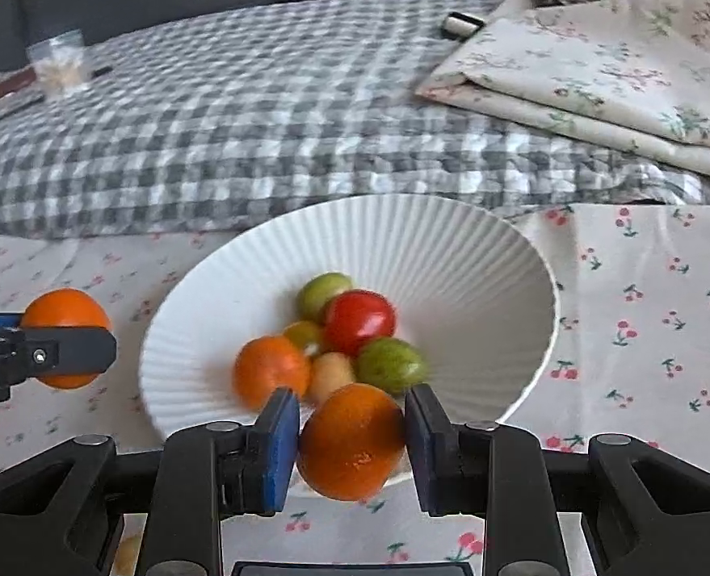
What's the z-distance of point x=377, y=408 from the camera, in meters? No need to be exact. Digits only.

0.13

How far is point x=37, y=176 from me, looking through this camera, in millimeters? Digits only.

511

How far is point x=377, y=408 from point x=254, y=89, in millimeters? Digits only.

443

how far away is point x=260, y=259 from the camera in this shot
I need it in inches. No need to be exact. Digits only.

15

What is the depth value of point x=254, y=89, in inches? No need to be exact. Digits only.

20

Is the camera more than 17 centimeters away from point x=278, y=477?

Nope.

